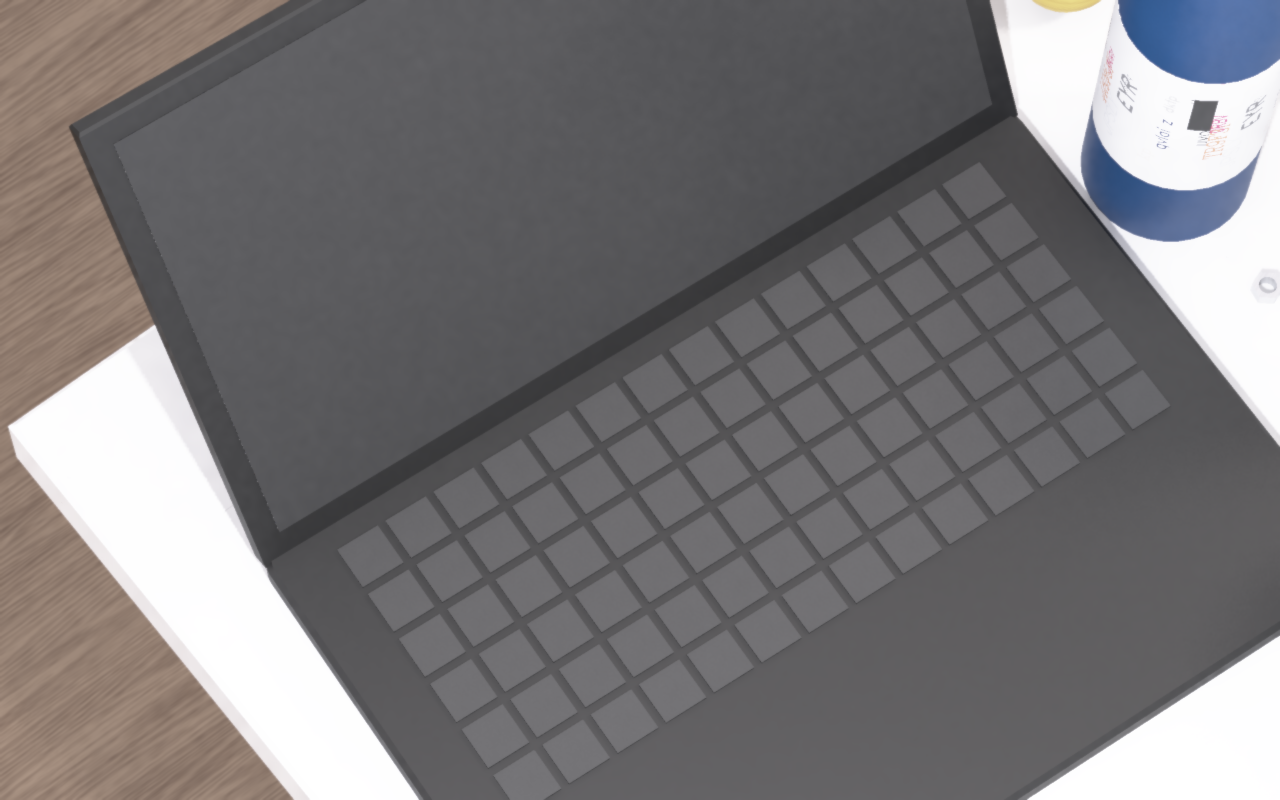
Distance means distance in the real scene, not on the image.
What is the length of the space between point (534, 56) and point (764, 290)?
0.462ft

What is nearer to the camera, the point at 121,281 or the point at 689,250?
the point at 689,250

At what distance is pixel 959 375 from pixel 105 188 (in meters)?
0.312

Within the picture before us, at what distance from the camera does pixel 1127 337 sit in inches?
59.16

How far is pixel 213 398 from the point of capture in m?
1.417

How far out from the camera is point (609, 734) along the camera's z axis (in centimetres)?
144.0

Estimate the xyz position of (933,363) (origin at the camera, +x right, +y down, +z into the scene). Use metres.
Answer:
(0.100, -0.012, 1.496)

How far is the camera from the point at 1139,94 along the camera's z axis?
145.1 cm

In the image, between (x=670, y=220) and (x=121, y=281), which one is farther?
(x=121, y=281)

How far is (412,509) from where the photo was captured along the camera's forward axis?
57.93 inches

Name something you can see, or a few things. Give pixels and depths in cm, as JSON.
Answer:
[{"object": "laptop", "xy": [689, 395], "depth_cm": 149.1}]

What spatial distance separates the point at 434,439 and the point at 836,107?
0.580 ft

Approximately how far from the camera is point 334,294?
142.1 cm

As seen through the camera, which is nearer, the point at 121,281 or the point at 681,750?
the point at 681,750

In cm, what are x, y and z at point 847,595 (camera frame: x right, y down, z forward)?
(6.9, 6.5, 146.2)

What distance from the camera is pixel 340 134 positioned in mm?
1390

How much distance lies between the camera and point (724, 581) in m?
1.462

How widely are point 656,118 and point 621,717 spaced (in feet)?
0.647
